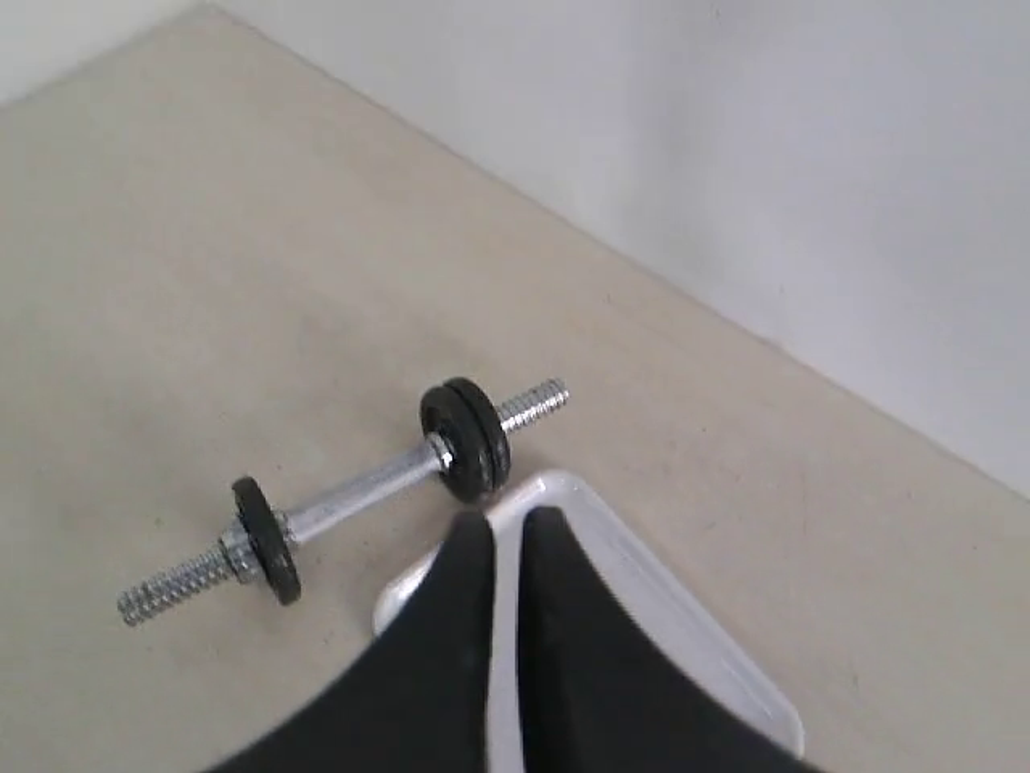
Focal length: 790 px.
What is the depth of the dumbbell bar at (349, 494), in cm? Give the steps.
True size ≈ 35.5 cm
Edges: (123, 619), (557, 380)
Size in pixels = sqrt((557 - 123)^2 + (619 - 380)^2) = 495 px
Distance = focal length * true size / size in pixels = 790 * 35.5 / 495 = 56.7 cm
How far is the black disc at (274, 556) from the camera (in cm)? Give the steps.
True size ≈ 9.0 cm
Edges: (240, 480), (294, 599)
Size in pixels = sqrt((294 - 240)^2 + (599 - 480)^2) = 131 px
Distance = focal length * true size / size in pixels = 790 * 9.0 / 131 = 54.3 cm
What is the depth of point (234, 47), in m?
1.004
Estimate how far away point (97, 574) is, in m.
0.597
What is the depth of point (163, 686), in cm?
55.1
